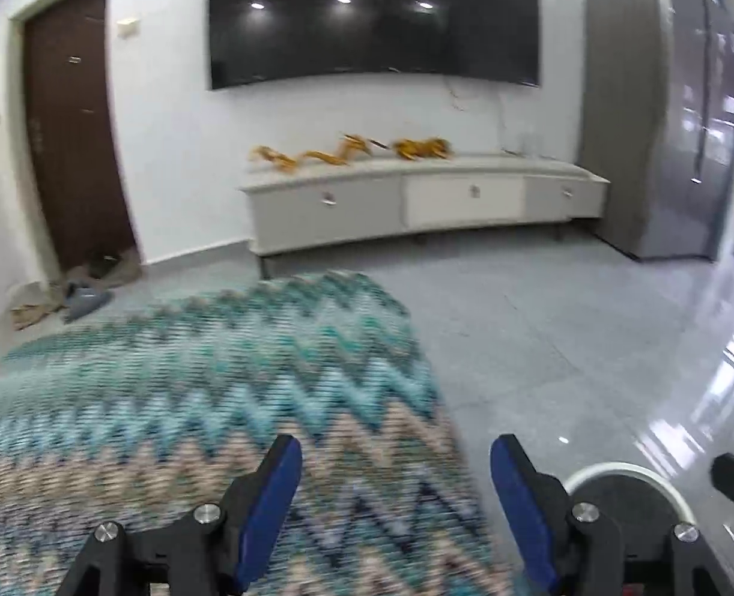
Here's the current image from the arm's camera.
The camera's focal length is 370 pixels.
Operator: Along the viewing direction, how far away is pixel (669, 257)?
Robot: approx. 168.7 cm
Operator: Give the depth of pixel (594, 531) relative to the camera.
Robot: approx. 5.6 cm
Operator: Is pixel (602, 185) more distant from the camera than 70 cm? Answer yes or no.
Robot: yes
Operator: which of pixel (214, 536) and pixel (151, 474) does the camera see from farther away
Robot: pixel (151, 474)
Operator: From where this photo was taken, how far away is pixel (227, 122)?
Robot: approx. 141.6 cm
Operator: Estimate how far from the lens pixel (423, 481) is.
Robot: approx. 21.5 cm
Operator: How far is pixel (227, 122) to pixel (594, 531)?
Robot: approx. 172.9 cm
